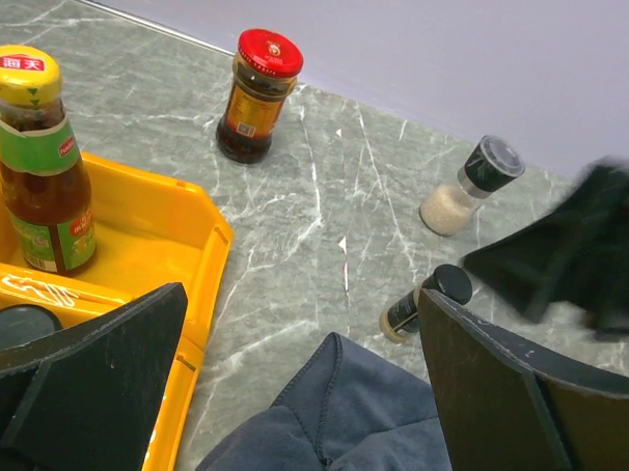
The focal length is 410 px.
Counting only the direction the gripper points, the cloth located at x=352, y=426 is ahead of the jaw tips by 0.025 m.
From the fingertips, the distance to the small bottle located at x=495, y=164 comes to 0.381 m.
Along the tool axis, the small spice jar located at x=269, y=60 sits beyond the tool tip by 0.299 m.
